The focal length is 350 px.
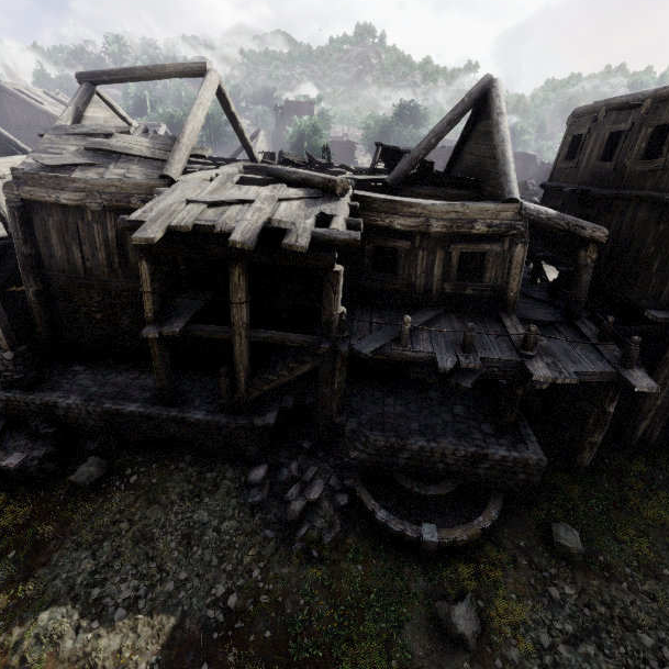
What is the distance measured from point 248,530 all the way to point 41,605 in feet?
14.3

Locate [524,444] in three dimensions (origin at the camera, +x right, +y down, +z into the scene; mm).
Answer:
(4919, 2844, 9137)

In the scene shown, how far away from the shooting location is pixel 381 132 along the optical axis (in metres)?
56.8

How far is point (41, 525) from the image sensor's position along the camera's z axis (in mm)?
8592

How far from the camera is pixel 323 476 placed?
30.7 ft

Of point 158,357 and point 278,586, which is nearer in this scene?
point 278,586

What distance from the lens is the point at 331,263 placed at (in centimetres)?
792

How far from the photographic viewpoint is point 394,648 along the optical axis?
22.9ft

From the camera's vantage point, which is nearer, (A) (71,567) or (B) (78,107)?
(A) (71,567)

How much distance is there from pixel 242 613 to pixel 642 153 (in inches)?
657

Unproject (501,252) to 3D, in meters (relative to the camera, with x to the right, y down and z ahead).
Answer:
(4.56, -2.25, 9.65)

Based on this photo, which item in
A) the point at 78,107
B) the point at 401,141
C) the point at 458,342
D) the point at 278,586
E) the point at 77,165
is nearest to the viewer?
the point at 278,586

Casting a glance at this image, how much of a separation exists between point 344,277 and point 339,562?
23.8 feet

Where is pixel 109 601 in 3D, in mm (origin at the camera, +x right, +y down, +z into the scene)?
(-4803, 5692, 7450)

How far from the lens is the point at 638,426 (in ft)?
33.8

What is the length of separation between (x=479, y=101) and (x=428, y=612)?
1479cm

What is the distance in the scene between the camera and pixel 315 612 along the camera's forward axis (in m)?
7.38

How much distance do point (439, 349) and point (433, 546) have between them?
4534 millimetres

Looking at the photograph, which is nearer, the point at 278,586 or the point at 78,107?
the point at 278,586

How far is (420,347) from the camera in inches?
343

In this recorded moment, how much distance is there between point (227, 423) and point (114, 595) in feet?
13.8

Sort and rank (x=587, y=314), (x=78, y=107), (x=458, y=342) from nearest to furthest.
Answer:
(x=458, y=342), (x=587, y=314), (x=78, y=107)

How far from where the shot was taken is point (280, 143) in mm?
49357
